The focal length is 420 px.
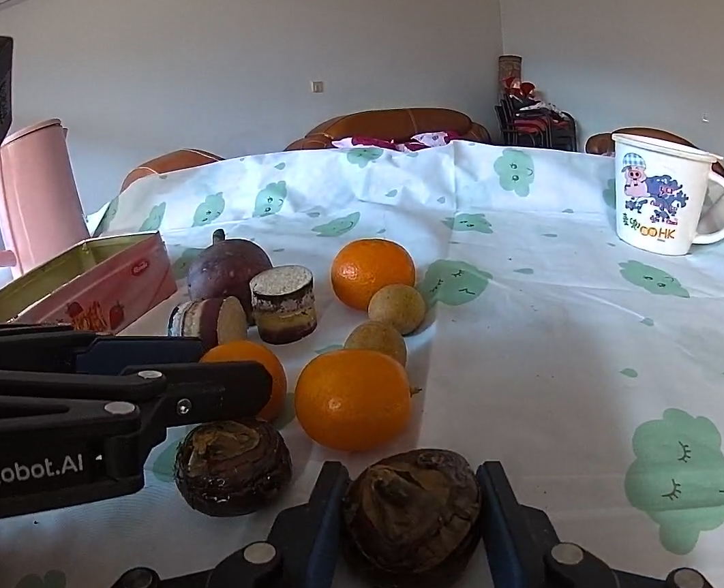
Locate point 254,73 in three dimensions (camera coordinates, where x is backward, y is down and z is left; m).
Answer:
(-2.563, -1.550, 0.768)

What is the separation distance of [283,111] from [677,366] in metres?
3.055

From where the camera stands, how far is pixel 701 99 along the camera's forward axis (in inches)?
105.16

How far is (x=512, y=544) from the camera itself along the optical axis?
6.8 cm

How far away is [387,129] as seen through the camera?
3.057 m

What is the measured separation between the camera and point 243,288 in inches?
8.72

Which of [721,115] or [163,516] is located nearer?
[163,516]

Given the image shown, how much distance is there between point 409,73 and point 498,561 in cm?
393.0

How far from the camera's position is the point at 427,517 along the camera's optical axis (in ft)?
0.282

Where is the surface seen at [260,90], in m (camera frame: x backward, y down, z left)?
(-2.627, -1.441, 0.730)

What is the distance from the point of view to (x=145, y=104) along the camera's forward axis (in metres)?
2.155

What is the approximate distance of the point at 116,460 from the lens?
0.070m

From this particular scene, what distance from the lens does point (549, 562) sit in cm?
6.0

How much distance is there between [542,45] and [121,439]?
504.3 cm

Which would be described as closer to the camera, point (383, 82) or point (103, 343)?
point (103, 343)

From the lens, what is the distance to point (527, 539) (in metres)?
0.069

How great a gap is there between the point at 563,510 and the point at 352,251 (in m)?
0.170

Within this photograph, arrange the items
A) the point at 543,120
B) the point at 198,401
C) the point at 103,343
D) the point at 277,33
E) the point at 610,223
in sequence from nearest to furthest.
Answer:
the point at 198,401 → the point at 103,343 → the point at 610,223 → the point at 277,33 → the point at 543,120

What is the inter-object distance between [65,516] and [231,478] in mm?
86

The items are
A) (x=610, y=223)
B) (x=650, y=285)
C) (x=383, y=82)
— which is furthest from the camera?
(x=383, y=82)

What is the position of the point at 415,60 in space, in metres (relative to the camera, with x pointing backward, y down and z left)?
(-3.400, -2.173, -0.418)

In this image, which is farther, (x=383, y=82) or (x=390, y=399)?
(x=383, y=82)

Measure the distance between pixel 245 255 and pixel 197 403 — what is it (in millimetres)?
125
